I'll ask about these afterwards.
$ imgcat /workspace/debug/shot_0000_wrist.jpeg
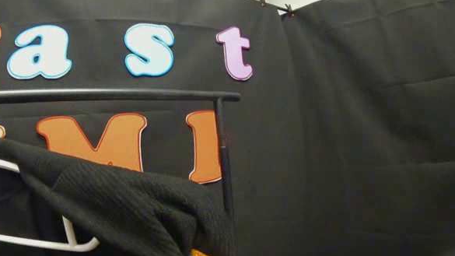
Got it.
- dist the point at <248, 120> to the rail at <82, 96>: 88.6 centimetres.
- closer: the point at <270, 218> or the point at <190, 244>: The point at <190, 244>.
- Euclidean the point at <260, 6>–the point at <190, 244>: 146.4 centimetres.
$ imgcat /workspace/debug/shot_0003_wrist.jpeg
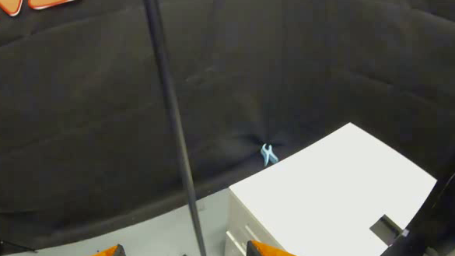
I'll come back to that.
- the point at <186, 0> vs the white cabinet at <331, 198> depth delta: 15.6 centimetres.
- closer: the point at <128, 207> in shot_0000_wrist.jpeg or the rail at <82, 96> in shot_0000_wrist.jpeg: The point at <128, 207> in shot_0000_wrist.jpeg.
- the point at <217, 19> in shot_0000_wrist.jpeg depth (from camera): 109.1 centimetres.
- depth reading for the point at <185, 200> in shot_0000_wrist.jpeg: 14.4 centimetres.
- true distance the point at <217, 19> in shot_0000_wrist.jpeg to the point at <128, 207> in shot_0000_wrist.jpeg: 116.1 centimetres.
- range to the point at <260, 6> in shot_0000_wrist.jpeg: 128.3 centimetres.
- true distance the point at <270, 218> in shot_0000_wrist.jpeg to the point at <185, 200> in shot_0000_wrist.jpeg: 111.9 centimetres.
